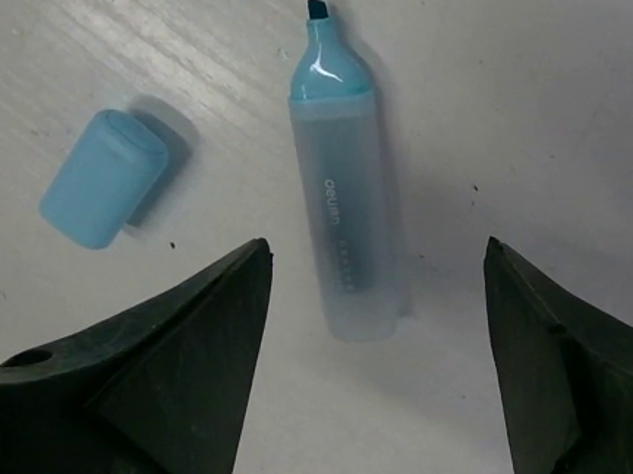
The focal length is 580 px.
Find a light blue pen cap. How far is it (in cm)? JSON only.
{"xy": [115, 163], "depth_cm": 15.8}
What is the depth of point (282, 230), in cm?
18.0
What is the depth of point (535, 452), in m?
0.091
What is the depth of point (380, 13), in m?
0.153
